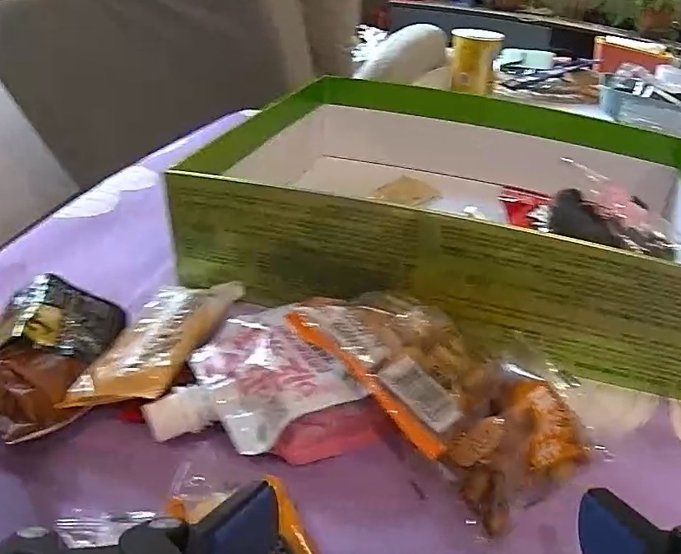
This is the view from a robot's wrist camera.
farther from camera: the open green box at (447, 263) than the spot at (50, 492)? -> Yep
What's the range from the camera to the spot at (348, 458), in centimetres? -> 22.4 cm
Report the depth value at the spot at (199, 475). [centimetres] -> 21.7 cm
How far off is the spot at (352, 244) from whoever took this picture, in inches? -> 10.9 in
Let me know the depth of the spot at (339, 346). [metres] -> 0.204 m
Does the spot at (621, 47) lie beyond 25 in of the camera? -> Yep
